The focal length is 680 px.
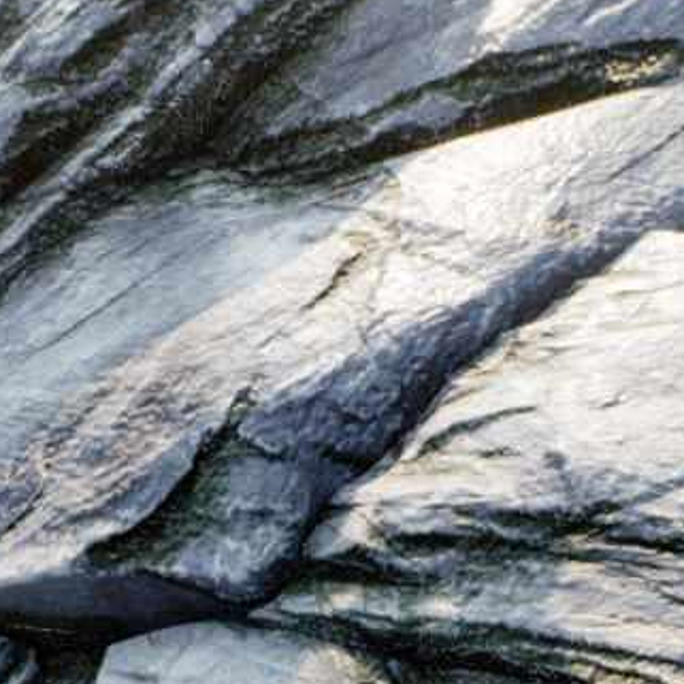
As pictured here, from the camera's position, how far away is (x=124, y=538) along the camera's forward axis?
5127 millimetres

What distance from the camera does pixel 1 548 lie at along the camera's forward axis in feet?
17.9

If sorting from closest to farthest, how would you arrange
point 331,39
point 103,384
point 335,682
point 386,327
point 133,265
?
point 335,682, point 386,327, point 103,384, point 133,265, point 331,39

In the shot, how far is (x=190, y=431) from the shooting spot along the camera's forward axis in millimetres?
5620

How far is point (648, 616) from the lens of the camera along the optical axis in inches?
146

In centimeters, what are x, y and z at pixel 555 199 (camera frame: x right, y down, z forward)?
(190, -125, 672)

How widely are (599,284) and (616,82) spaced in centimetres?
336

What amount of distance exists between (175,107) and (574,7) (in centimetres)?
488

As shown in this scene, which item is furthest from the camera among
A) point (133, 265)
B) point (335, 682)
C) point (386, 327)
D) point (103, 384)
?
point (133, 265)

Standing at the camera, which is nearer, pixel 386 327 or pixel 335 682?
pixel 335 682

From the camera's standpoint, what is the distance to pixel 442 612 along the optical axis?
169 inches

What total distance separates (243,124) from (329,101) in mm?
1178

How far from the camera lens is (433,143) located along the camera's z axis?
339 inches

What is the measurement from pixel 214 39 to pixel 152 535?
6.83m

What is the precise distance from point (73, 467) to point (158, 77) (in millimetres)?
5740

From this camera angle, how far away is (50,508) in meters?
5.53

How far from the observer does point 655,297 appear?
5.35m

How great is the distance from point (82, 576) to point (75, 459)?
1118mm

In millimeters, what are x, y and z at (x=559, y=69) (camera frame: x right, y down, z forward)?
(2335, -2945, 8317)

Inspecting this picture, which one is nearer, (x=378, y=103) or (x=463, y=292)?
(x=463, y=292)

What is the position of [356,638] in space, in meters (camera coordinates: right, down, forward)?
(0.10, 2.12, 4.67)

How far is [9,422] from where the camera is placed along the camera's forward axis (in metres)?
6.49

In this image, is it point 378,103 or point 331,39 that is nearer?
point 378,103
